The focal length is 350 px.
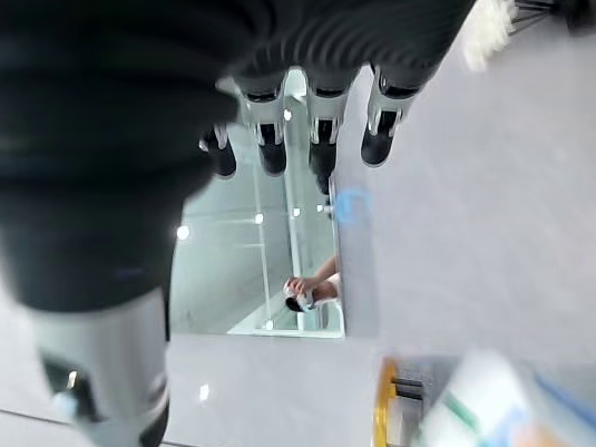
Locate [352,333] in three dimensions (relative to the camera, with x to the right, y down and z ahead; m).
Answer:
(0.072, 0.149, 0.460)

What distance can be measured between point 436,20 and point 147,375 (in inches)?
3.90

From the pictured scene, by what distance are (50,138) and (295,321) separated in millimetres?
482

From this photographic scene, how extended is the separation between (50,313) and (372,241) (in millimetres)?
412

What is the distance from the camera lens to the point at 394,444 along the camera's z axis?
1.304 feet

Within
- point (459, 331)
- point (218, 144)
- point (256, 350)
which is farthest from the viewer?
point (256, 350)

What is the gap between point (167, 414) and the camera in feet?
0.294

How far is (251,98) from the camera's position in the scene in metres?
0.128

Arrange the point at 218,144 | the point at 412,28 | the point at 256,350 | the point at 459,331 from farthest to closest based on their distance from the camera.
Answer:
the point at 256,350 > the point at 459,331 > the point at 218,144 > the point at 412,28

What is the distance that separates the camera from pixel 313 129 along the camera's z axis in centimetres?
16.8

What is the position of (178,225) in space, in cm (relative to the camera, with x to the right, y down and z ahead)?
(-2.5, 0.1, 7.3)

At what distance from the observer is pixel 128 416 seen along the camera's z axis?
77 millimetres

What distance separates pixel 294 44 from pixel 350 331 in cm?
43.0

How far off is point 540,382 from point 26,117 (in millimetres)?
469

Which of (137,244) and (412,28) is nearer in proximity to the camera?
(137,244)

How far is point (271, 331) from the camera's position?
521 mm

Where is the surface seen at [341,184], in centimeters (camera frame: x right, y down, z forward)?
(5.6, -5.0, 47.0)

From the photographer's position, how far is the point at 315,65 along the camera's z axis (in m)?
0.088

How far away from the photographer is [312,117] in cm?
16.1

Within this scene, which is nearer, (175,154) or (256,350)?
(175,154)

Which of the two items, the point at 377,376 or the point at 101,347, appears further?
the point at 377,376

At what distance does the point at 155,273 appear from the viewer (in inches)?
2.66

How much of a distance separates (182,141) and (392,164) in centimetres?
40.3
